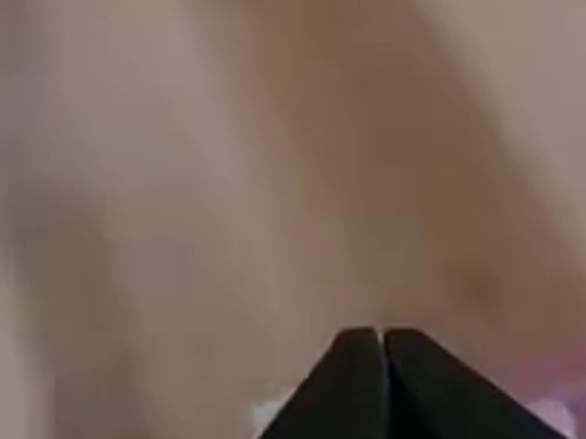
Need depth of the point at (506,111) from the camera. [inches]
6.4 inches.

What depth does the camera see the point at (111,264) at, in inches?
5.9 inches, roughly.

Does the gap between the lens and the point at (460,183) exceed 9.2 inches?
nope

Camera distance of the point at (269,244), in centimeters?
It's 15.0 centimeters away.

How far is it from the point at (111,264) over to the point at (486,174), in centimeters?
It's about 6.3 centimeters.

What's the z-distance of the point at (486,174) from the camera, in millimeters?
Somewhere near 156 millimeters.

